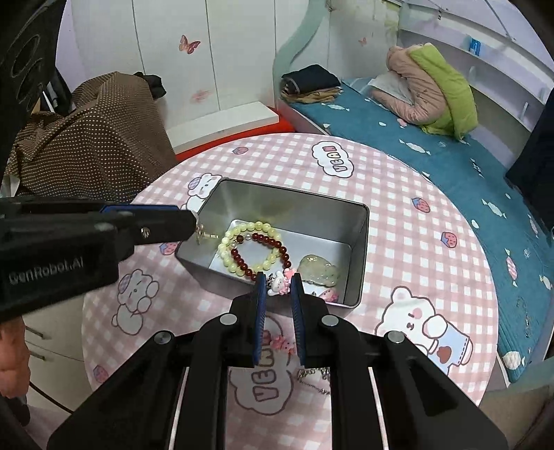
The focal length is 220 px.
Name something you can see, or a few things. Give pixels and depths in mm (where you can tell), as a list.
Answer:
- dark red bead bracelet (277, 244)
- yellow bead bracelet (239, 228)
- pink charm (283, 344): 170 mm
- bed (417, 152): 808 mm
- silver chain (312, 376)
- pink checked cloth (399, 221): 244 mm

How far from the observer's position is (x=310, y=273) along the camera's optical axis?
203mm

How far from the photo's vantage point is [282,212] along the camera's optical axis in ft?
0.72

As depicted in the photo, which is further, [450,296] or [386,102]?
[386,102]

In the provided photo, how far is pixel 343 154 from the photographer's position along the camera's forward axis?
329mm

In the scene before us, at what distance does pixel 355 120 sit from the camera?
0.97 m

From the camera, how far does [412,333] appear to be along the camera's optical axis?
162 mm

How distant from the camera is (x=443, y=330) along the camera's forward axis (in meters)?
0.16

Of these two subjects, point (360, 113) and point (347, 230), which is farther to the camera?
point (360, 113)

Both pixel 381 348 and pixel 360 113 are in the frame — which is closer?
pixel 381 348

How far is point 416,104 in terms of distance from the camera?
0.88 meters

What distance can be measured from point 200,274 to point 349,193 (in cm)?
21.1

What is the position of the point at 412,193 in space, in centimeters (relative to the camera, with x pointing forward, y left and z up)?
(27.1, -20.0, 4.6)

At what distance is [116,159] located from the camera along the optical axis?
46.2 cm

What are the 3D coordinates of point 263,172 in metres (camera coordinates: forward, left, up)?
(0.311, 0.020, 0.078)

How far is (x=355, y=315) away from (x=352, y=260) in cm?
5.4

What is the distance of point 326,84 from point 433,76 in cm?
65.6

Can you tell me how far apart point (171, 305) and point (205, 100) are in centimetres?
128.3
